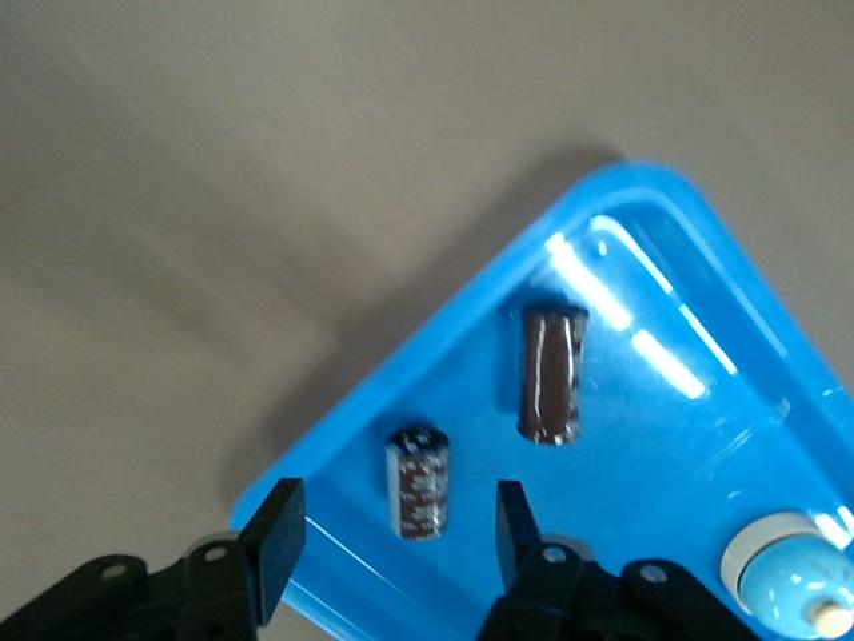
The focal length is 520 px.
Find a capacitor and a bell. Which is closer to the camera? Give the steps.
Capacitor: pixel (416, 482), depth ≈ 23.4 cm
Bell: pixel (789, 584), depth ≈ 26.5 cm
Comparison: 23.4 < 26.5
Closer to the camera: capacitor
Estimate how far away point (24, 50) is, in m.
0.198
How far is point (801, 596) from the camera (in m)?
0.263
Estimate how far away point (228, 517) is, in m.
0.267
